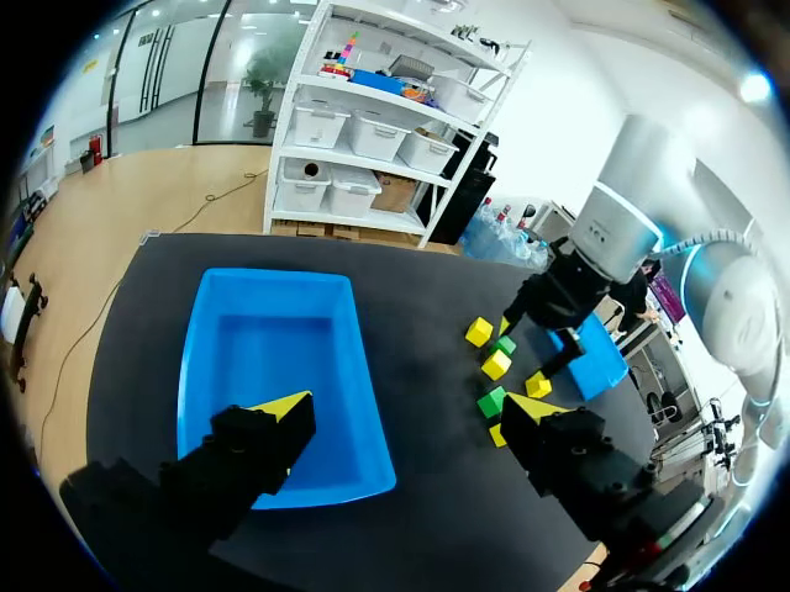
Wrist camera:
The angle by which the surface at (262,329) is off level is 1 degree.
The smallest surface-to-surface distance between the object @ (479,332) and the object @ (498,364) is 2.9cm.
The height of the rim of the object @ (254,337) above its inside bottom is 6.4cm.
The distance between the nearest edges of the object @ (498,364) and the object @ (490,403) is 3.6cm.
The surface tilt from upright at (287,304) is 4 degrees.
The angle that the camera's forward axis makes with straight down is 48 degrees.
